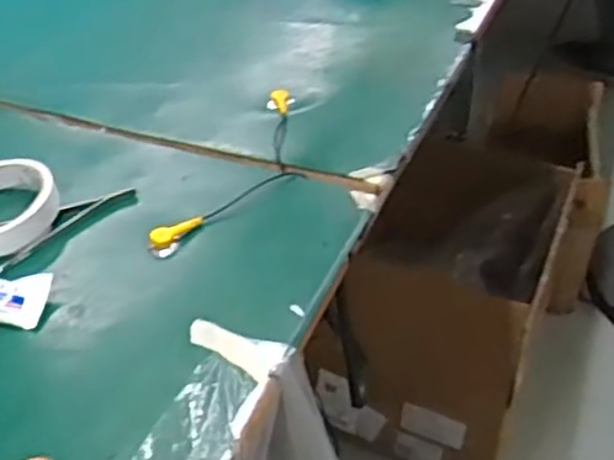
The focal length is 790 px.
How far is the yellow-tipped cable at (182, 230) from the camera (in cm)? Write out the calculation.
Edges: (294, 99), (156, 256)
Actual size ≈ 16.5 cm
Size in the image = √((294 - 156)² + (256 - 99)²) = 209 px
Distance from the camera = focal length · actual size / size in the image = 790 · 16.5 / 209 = 62.4 cm
